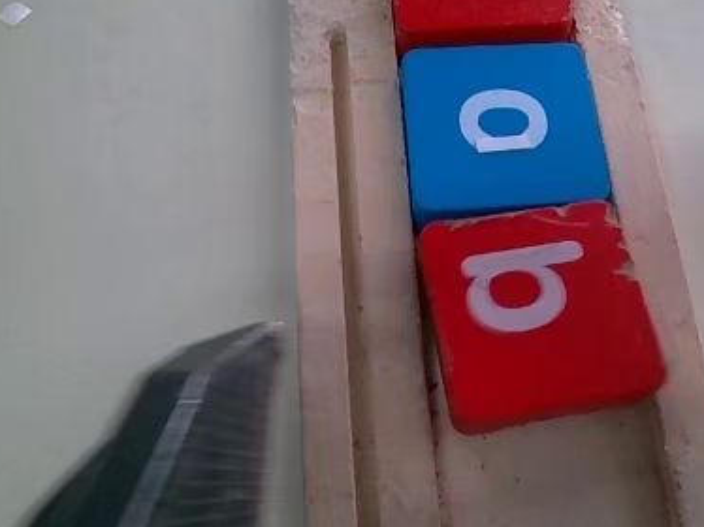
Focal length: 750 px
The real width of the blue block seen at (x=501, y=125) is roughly 3 centimetres.
